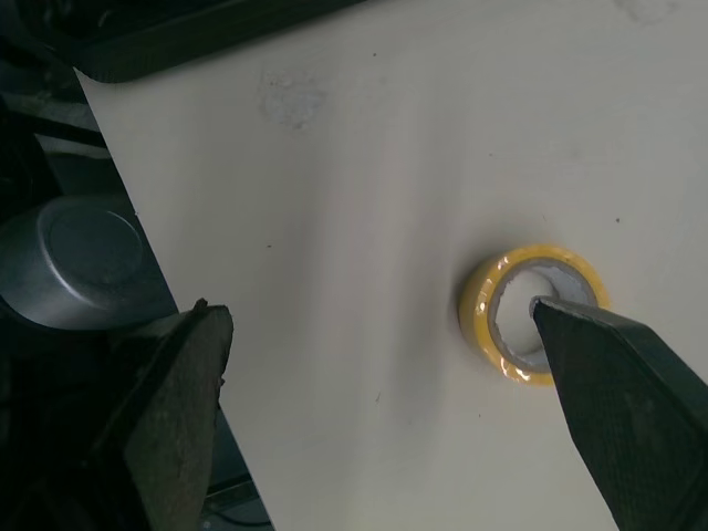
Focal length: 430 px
what depth is point (454,361) at
(1) 7.7 centimeters
(2) 14.7 centimeters
(3) 28.0 centimeters
Answer: 2
Report the depth value at point (128,131).
(1) 23.4 centimeters
(2) 9.3 centimeters
(3) 14.7 centimeters
(4) 37.2 centimeters
Answer: 3
Which one's nearer, point (179,462) or point (232,65)?
(1) point (232,65)
(2) point (179,462)
Answer: 2
Which one is more in the foreground, point (298,470) or point (593,461)?
(1) point (593,461)
(2) point (298,470)
Answer: 1
What is the distance between the camera and point (465,470)?
(1) 27.5 centimeters
(2) 52.4 centimeters
(3) 14.4 centimeters
Answer: 3
distance from point (593,461) to point (454,361)?
(1) 7.0 centimeters
(2) 3.8 centimeters
(3) 13.1 centimeters
Answer: 1
